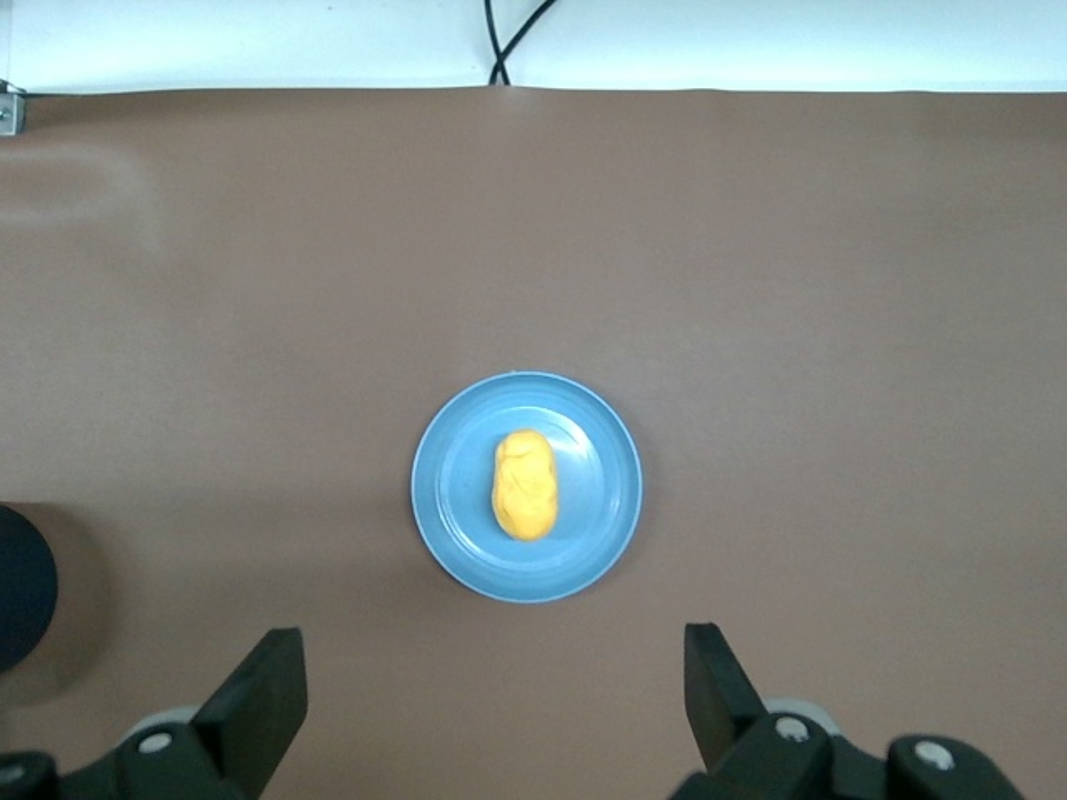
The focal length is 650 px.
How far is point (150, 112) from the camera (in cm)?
59.7
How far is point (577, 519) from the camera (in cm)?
56.4
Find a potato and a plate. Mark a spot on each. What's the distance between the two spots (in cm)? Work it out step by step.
Potato: at (525, 484), depth ≈ 51.4 cm
Plate: at (450, 525), depth ≈ 56.1 cm
Offset across the image ≈ 7.8 cm
Depth offset = 56.1 - 51.4 = 4.7 cm
Distance = sqrt(offset across the image^2 + depth offset^2) = sqrt(7.8^2 + 4.7^2) = 9.1 cm
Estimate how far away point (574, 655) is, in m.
0.564
